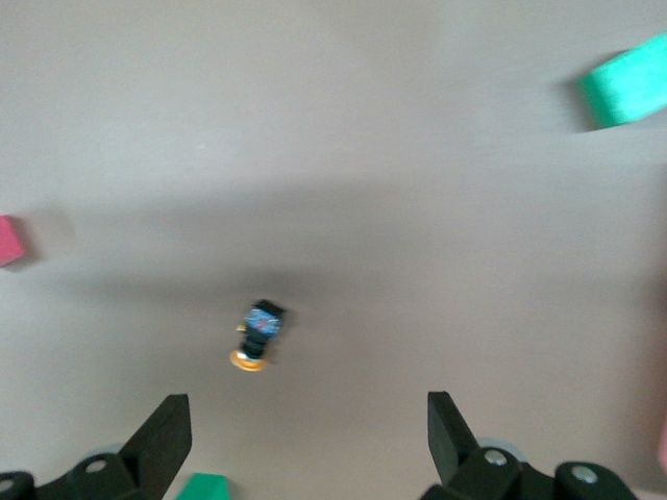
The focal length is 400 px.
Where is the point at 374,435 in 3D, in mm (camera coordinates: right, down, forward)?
(47, 222, 484)

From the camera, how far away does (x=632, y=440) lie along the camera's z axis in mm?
408

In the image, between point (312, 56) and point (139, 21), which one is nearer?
point (312, 56)

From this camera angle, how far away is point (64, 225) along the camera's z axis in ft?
1.737

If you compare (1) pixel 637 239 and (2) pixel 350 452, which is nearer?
(1) pixel 637 239

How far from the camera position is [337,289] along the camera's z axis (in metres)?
0.453

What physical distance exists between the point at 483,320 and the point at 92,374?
0.540m

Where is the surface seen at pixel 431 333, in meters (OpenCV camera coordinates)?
(0.105, 0.089, 0.438)

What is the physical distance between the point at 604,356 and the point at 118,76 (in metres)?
0.607

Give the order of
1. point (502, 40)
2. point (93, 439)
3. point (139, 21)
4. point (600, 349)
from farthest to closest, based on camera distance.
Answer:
1. point (93, 439)
2. point (139, 21)
3. point (600, 349)
4. point (502, 40)

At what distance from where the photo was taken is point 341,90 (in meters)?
0.405

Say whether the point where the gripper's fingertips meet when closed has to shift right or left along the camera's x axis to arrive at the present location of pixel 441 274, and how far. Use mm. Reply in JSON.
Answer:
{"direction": "right", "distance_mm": 121}

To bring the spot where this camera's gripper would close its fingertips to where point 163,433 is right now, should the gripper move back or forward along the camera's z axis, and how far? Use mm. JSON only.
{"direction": "back", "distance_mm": 39}

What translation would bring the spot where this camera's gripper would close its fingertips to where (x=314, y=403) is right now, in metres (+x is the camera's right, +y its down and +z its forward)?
(-0.016, 0.127, 0.331)

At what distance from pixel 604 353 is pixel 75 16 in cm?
68.0

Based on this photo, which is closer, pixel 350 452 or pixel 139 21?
pixel 139 21

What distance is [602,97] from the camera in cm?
32.0

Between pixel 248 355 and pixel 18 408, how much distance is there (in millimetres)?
451

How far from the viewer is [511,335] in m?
0.417

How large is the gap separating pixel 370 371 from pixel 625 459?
0.276 metres

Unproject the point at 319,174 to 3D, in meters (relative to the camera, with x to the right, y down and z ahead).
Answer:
(-0.017, -0.082, 0.429)

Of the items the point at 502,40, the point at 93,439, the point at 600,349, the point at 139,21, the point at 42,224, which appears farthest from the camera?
the point at 93,439

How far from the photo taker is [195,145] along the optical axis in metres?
0.457

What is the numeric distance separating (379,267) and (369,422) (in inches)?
7.63

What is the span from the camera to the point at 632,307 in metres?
0.382

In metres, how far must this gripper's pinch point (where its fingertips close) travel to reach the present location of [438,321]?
0.295

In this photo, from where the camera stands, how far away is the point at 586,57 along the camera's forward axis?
0.346 meters
